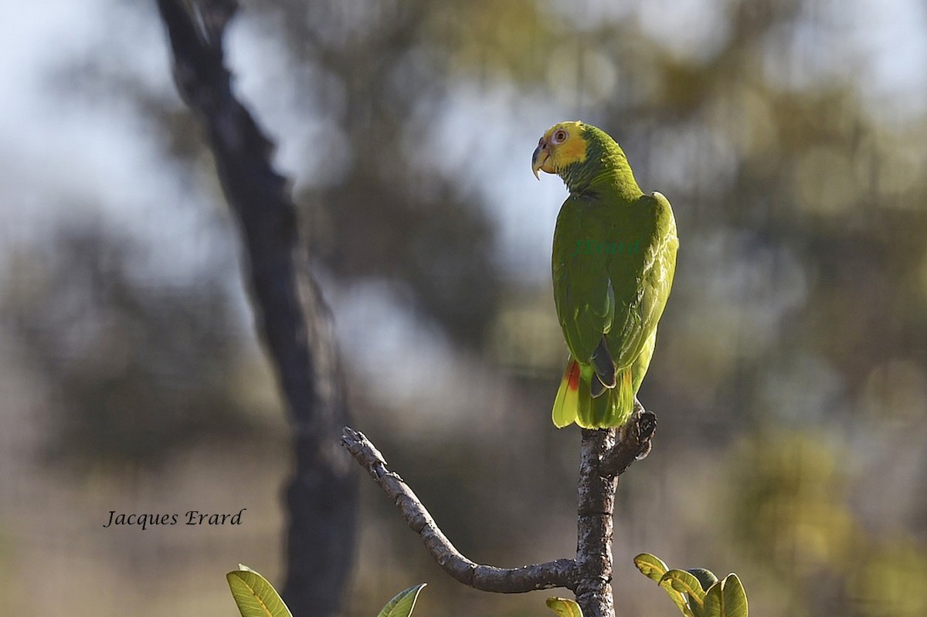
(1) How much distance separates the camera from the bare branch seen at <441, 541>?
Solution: Approx. 100 centimeters
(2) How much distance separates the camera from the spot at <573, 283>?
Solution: Approx. 108 centimeters
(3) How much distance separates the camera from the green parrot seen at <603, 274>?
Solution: Approx. 108 centimeters
